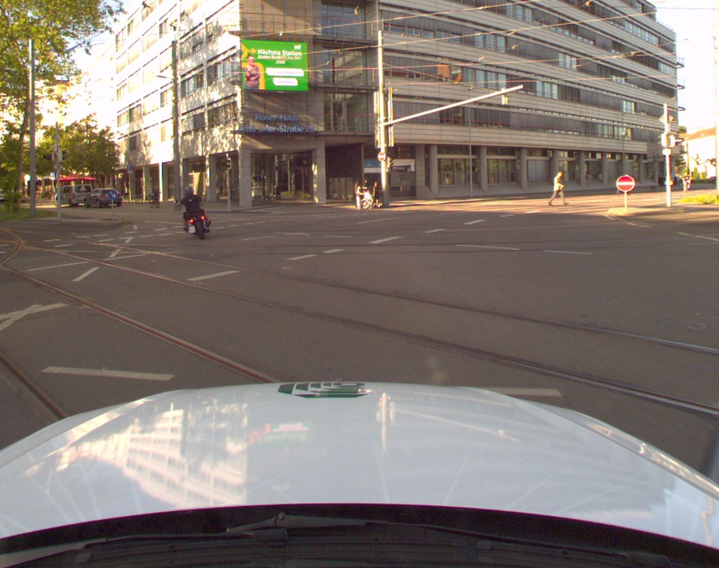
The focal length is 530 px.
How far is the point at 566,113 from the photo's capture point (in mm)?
51999

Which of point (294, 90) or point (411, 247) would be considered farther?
point (294, 90)

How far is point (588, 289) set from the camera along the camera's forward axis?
7.16 m

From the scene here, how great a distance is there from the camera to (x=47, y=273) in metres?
8.82

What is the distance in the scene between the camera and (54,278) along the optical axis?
7.87m

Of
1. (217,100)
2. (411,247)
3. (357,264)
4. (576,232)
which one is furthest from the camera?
(217,100)

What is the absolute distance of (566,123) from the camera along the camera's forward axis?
51964 millimetres

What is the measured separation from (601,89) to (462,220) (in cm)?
4891

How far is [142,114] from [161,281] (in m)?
51.1

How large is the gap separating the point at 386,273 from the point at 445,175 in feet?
141

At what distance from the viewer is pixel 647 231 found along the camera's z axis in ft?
46.6

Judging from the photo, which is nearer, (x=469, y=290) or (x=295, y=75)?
(x=469, y=290)

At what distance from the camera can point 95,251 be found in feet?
38.6

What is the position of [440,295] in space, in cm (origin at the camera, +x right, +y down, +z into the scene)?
(100, 11, 697)

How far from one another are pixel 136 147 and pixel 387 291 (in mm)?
56237

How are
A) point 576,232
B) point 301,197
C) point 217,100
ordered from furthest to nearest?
point 301,197 → point 217,100 → point 576,232

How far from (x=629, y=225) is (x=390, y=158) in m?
20.7

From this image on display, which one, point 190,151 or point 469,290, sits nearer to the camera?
point 469,290

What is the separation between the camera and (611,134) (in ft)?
196

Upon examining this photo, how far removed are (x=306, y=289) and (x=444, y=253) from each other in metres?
4.20

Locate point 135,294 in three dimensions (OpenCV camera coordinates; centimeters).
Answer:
(-302, 15, 703)

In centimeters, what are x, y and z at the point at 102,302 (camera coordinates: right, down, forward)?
(-327, 24, 662)

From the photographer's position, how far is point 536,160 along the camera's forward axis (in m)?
50.7
